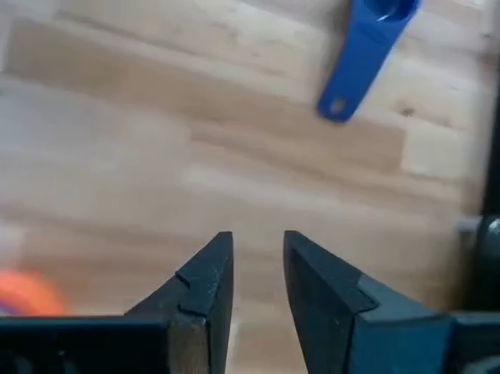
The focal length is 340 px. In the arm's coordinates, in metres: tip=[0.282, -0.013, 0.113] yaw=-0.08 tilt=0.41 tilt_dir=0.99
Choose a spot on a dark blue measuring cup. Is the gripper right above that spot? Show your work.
Dark blue measuring cup: at (383, 15)
Going straight down, the gripper lands at: (207, 213)
Gap right in the picture: about 0.134 m
Gap up in the picture: about 0.149 m
Picture right, in the arm's axes = (cos(yaw), sin(yaw)) = (cos(-0.08), sin(-0.08)) = (0.997, -0.080)
Picture up, in the arm's axes = (-sin(yaw), cos(yaw)) = (0.080, 0.997)
Move = gap right * picture right + gap up * picture up = 0.134 * (0.997, -0.080) + 0.149 * (0.080, 0.997) = (0.146, 0.138) m
Goal = tip + move = (0.282, -0.013) + (0.146, 0.138) = (0.428, 0.125) m
Distance to move = sqrt(0.146^2 + 0.138^2) = 0.201 m
Lined up (within 0.02 m)? 0.201 >= 0.02, so no
